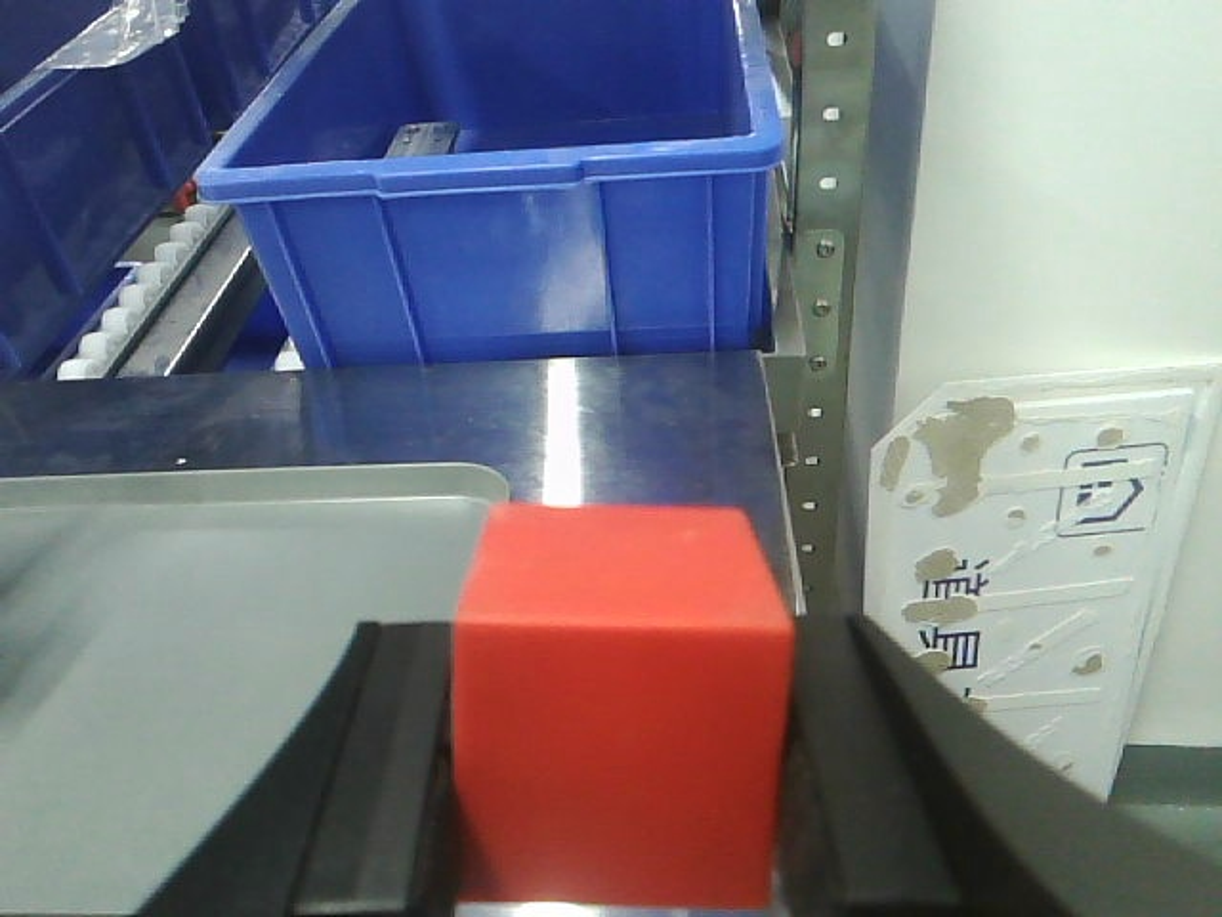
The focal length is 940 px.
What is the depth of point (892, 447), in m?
0.842
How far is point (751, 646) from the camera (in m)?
0.087
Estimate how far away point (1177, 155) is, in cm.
72.2
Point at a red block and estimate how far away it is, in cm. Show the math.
Pixel: (619, 696)
Opposite edges: (453, 700), (789, 710)
Span in pixels = sqrt((789 - 453)**2 + (710 - 700)**2) = 336 px
Physical span ~ 3.1 cm
Depth = focal length * physical span / span in pixels = 940 * 3.1 / 336 = 8.7 cm
